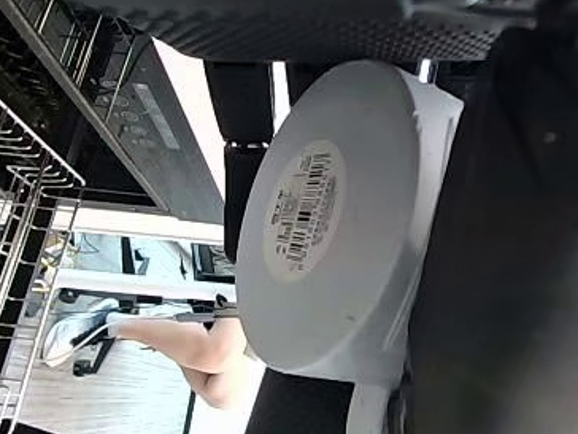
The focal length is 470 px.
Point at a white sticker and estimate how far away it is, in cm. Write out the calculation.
Position in the image: (304, 210)
Opposite edges: (281, 279), (327, 142)
Size in the image = sqrt((327 - 281)^2 + (279 - 142)^2) = 145 px
Real size ≈ 2.8 cm
Distance from the camera = focal length * real size / size in the image = 470 * 2.8 / 145 = 9.1 cm
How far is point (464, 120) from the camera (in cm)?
5.8
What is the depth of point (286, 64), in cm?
11.4
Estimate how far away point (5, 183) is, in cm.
62.3
